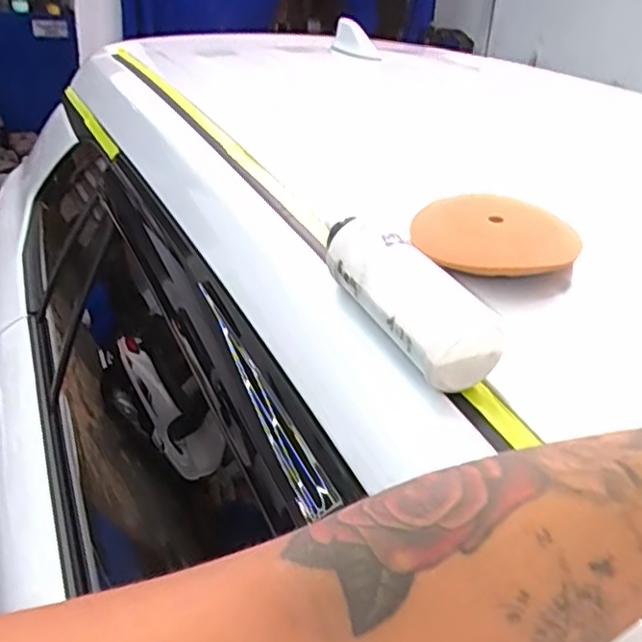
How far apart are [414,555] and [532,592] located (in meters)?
0.041

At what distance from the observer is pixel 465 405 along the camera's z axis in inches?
16.29

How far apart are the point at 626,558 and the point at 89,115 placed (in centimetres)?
128.4

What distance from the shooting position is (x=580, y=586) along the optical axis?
0.210 meters

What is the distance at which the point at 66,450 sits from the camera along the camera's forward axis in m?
1.062

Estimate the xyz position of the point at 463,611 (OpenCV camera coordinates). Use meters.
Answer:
(0.045, 0.091, 0.197)

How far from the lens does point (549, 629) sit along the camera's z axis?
0.204 m

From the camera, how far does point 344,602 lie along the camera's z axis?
0.636 feet

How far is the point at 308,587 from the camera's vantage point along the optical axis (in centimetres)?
19.4

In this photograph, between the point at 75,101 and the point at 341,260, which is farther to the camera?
the point at 75,101

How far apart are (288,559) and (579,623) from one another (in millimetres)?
99

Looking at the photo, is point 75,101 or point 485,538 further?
point 75,101

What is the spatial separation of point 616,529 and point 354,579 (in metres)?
0.094

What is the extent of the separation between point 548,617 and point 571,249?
38.9 centimetres

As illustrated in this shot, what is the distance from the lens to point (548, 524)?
0.212 meters

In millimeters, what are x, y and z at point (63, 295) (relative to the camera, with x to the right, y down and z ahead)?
(-487, -48, 1196)

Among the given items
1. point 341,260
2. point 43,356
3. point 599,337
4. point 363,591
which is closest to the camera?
point 363,591

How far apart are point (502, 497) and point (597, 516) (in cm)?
3.3

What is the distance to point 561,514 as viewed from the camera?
21.5 centimetres

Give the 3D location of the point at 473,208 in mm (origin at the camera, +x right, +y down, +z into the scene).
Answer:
(138, -102, 572)

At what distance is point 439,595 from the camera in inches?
7.74

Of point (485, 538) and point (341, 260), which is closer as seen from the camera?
point (485, 538)

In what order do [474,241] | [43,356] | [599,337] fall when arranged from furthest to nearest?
[599,337], [43,356], [474,241]
